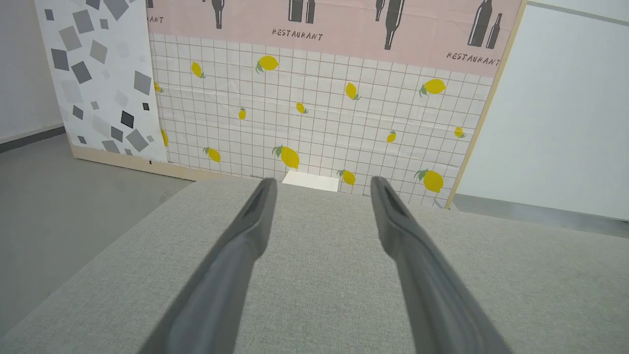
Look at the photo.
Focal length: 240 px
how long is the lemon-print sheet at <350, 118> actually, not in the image Roughly 126.5 cm.
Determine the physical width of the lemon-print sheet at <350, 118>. Roughly 46.8 cm.
